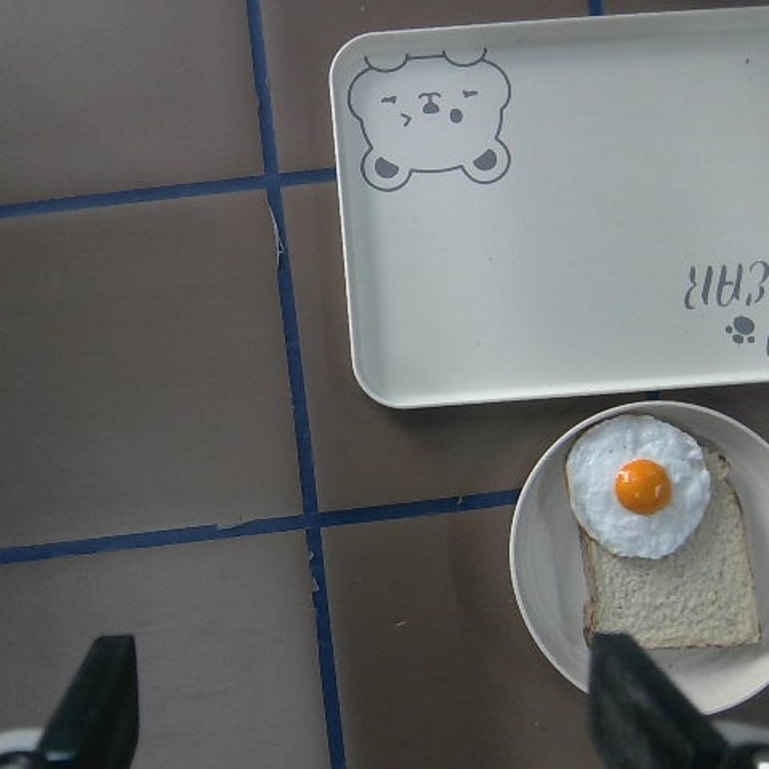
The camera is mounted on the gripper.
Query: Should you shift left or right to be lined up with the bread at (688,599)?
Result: Hmm, right.
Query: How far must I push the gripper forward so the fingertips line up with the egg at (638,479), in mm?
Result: Still 303 mm.
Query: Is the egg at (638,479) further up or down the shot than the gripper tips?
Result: The egg at (638,479) is further up in the shot.
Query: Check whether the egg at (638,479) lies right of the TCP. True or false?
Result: True
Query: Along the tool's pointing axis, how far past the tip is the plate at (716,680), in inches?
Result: About 11.7 in.
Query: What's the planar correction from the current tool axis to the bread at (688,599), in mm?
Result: Move 237 mm right and 112 mm down.
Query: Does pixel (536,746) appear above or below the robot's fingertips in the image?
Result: In the image, pixel (536,746) is below the robot's fingertips.
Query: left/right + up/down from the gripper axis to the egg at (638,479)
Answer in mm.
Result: Shift 201 mm right and 33 mm down.
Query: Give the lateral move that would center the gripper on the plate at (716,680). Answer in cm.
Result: Best guess: 25.5 cm right.
